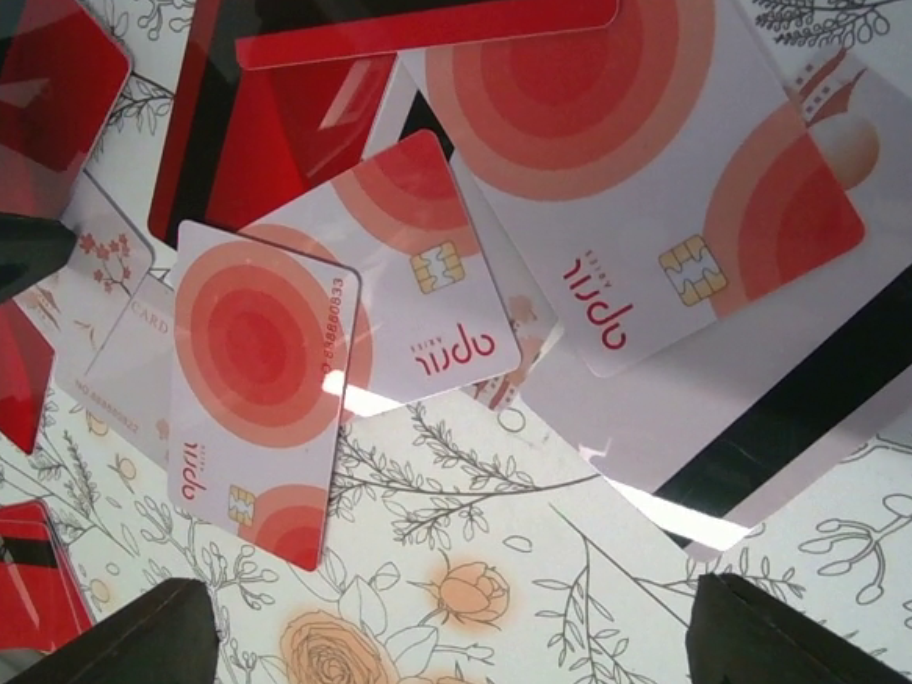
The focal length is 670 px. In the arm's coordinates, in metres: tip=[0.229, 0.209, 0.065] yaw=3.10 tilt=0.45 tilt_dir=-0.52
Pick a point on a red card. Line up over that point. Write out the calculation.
Red card: at (316, 24)
Where the gripper would land: (567, 468)
Gap right in the picture ≈ -0.055 m
Gap up in the picture ≈ 0.095 m
Picture right, in the arm's axes = (cos(yaw), sin(yaw)) = (cos(3.10), sin(3.10)) = (-0.999, 0.042)
Picture up, in the arm's axes = (-sin(yaw), cos(yaw)) = (-0.042, -0.999)
Move = gap right × picture right + gap up × picture up = -0.055 × (-0.999, 0.042) + 0.095 × (-0.042, -0.999) = (0.051, -0.097) m
Goal = tip + move = (0.229, 0.209) + (0.051, -0.097) = (0.280, 0.112) m
Length of the move = √(0.051² + (-0.097)²) = 0.110 m
Lined up before the move (within 0.02 m)? 0.110 ≥ 0.02, so no
